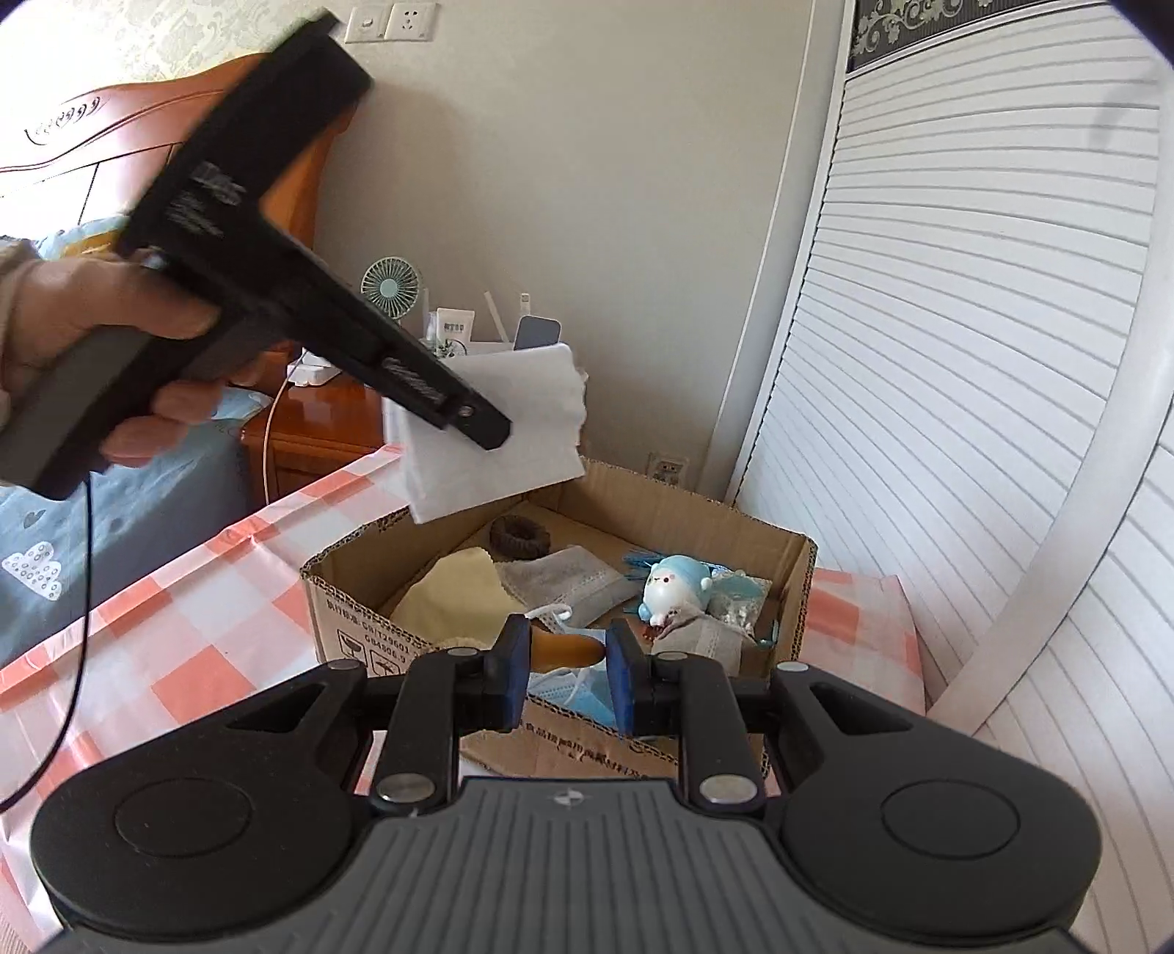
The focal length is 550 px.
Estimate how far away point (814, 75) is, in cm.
67.9
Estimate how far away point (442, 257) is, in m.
0.929
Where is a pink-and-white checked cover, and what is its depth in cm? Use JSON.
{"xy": [184, 632], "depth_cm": 30.1}
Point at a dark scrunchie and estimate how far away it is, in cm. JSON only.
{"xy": [519, 536], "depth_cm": 42.9}
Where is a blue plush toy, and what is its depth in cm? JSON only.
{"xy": [672, 591], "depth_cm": 35.0}
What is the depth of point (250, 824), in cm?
4.4
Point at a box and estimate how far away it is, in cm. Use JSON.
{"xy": [345, 610], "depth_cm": 25.6}
